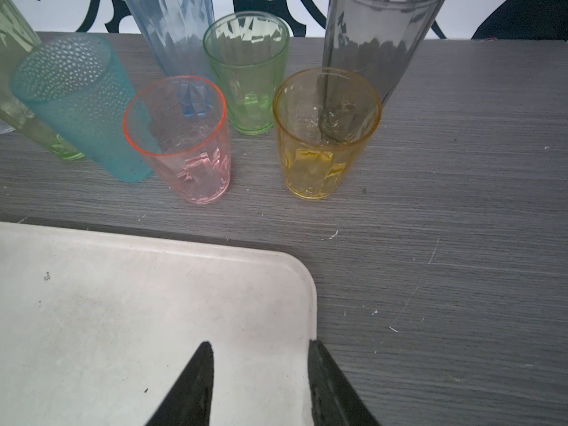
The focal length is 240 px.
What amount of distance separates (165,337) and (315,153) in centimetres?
18.9

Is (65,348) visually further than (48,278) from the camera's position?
No

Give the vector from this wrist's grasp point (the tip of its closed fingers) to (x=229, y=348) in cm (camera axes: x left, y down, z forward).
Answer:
(4.0, 5.5, 10.1)

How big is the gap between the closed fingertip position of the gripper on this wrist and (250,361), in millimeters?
118

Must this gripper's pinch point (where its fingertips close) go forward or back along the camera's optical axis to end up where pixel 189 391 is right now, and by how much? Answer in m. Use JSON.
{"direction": "back", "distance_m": 0.023}

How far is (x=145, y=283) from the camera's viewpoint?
0.217 metres

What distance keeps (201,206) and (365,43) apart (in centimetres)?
20.1

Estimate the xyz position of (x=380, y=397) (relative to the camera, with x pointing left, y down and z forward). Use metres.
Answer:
(-0.072, 0.130, 0.185)

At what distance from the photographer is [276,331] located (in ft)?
0.663

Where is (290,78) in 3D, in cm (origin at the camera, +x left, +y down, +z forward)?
(-0.5, -10.6, 20.3)

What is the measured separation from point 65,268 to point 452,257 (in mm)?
372

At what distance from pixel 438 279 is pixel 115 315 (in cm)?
29.3

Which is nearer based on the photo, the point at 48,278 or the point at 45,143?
the point at 48,278

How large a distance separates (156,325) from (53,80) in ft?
0.713

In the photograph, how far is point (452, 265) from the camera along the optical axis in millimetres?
229

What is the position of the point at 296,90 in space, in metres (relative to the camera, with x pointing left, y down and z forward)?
(-0.010, -0.101, 0.212)

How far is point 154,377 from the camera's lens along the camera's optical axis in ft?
0.610

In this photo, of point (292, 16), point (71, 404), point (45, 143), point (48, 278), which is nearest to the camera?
point (71, 404)

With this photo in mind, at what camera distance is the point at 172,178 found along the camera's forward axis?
197 millimetres

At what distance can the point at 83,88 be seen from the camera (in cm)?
16.6

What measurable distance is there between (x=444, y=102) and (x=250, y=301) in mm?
330

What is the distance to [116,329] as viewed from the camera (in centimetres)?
20.0

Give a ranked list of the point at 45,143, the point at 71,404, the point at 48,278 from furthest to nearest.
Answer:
the point at 45,143
the point at 48,278
the point at 71,404

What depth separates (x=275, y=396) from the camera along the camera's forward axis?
18.3 cm

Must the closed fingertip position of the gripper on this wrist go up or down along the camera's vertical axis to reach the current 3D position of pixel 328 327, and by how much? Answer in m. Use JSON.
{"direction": "down", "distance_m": 0.040}

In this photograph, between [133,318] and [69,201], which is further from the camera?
[69,201]

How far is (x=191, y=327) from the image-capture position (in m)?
0.202
